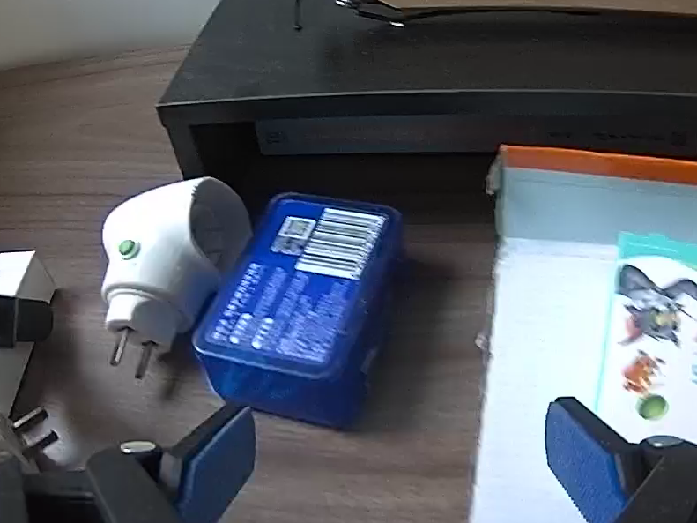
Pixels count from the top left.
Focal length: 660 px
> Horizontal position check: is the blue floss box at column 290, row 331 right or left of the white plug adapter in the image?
right
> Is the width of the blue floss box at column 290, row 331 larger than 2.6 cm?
yep
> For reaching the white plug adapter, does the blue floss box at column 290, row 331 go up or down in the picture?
up
